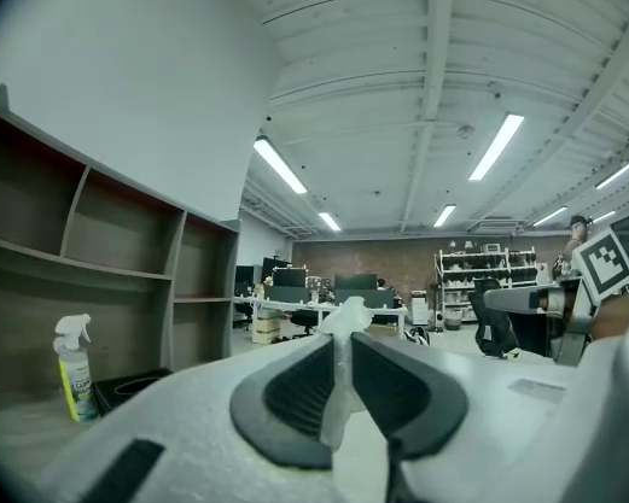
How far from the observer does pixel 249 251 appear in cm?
447.8

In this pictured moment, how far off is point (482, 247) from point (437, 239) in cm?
134.6

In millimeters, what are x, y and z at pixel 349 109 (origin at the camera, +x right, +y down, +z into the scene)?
(349, -1555, 1650)

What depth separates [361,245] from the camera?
17.083 ft

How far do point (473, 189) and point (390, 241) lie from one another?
2623 millimetres

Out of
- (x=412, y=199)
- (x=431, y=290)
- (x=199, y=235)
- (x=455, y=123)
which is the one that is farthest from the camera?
(x=431, y=290)

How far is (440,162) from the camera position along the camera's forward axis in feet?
7.323

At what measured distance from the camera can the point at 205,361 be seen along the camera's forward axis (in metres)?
0.658

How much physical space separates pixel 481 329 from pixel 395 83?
8.923ft

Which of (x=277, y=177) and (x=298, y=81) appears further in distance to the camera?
(x=277, y=177)

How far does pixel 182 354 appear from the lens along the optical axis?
0.578 meters

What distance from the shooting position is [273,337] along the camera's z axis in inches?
118.14

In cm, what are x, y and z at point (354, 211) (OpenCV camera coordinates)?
(97.7, -99.1, 435.8)

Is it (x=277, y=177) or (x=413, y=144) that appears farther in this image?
(x=277, y=177)

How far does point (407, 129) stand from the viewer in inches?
70.40

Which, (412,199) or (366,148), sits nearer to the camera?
(366,148)

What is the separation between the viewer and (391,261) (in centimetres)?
485.9

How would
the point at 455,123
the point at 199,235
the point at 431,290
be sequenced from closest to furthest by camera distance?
the point at 199,235
the point at 455,123
the point at 431,290

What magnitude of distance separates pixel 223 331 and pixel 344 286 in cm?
206.7

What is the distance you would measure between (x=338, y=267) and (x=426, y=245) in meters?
2.658

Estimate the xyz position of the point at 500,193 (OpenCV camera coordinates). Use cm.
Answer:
(379.9, -120.4, 255.3)

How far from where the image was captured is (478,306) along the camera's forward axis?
149.6 cm

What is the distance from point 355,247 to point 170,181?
16.359ft
